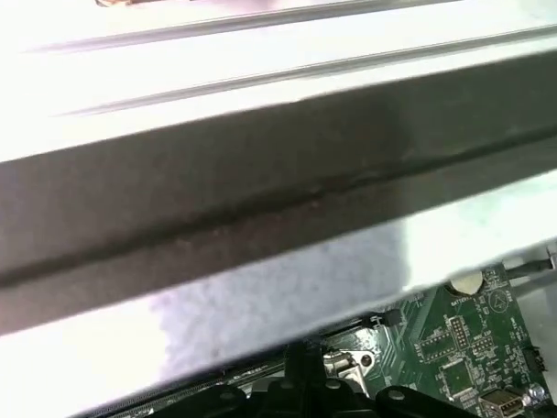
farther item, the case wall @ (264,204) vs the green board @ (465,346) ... green board
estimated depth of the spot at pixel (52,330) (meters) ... 0.025
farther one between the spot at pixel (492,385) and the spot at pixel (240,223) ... spot at pixel (492,385)
